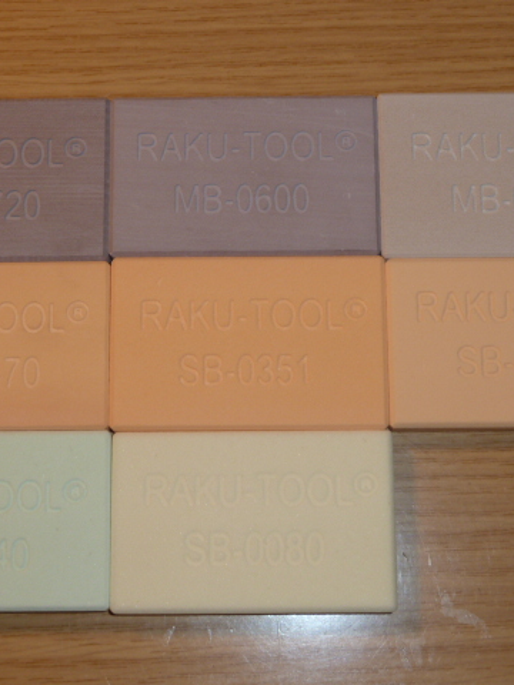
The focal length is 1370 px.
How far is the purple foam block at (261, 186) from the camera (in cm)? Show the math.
Endpoints: (109, 178), (378, 176)
True size ≈ 8.2 cm
Apparent size = √((378 − 109)² + (178 − 176)²) = 269 px
Depth = focal length × true size / apparent size = 1370 × 8.2 / 269 = 41.8 cm
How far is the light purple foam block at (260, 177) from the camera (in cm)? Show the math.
Endpoints: (110, 178), (377, 175)
True size ≈ 8.2 cm
Apparent size = √((377 − 110)² + (178 − 175)²) = 267 px
Depth = focal length × true size / apparent size = 1370 × 8.2 / 267 = 42.1 cm
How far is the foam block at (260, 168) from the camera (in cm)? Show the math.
Endpoints: (109, 178), (377, 174)
True size ≈ 8.2 cm
Apparent size = √((377 − 109)² + (178 − 174)²) = 268 px
Depth = focal length × true size / apparent size = 1370 × 8.2 / 268 = 41.9 cm
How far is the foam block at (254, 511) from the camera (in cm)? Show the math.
Endpoints: (111, 521), (394, 521)
True size ≈ 8.2 cm
Apparent size = 394 − 111 = 283 px
Depth = focal length × true size / apparent size = 1370 × 8.2 / 283 = 39.7 cm
